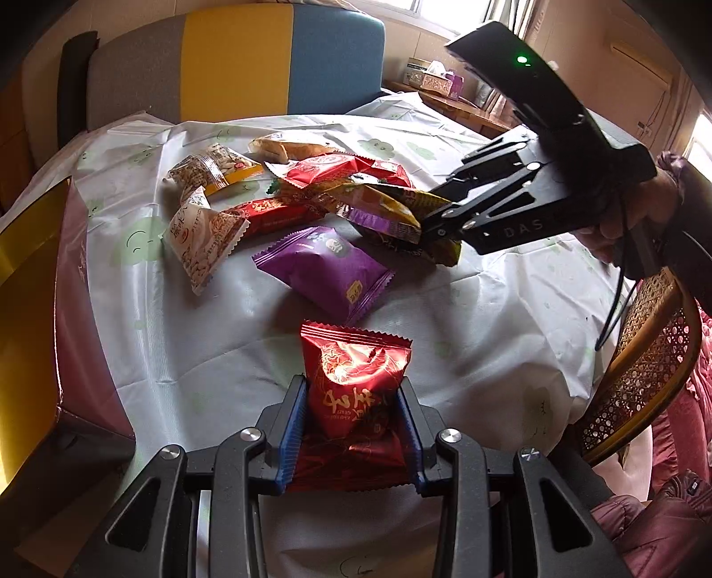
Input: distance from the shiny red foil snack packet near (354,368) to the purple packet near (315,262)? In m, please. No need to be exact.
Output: 0.06 meters
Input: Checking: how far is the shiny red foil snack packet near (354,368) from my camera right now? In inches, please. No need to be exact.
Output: 4 inches
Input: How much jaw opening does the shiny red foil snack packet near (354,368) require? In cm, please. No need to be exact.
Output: 4 centimeters
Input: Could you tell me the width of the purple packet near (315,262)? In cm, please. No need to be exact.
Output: 4 centimeters
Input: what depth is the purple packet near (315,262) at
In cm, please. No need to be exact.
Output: 13 centimeters
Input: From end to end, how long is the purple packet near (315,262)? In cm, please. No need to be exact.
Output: 6 centimeters
